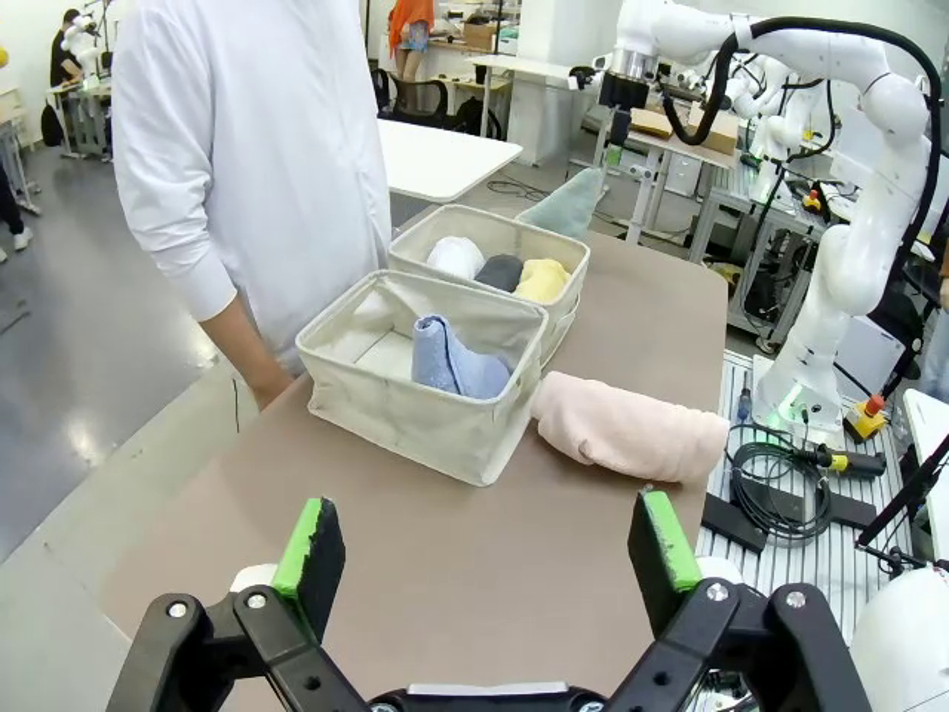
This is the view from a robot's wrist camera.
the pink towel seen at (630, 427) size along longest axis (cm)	25
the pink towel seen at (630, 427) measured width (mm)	102
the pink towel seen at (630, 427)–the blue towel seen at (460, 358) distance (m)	0.23
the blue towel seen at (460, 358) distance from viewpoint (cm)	63
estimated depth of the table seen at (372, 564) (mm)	557
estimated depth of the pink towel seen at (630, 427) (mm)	639
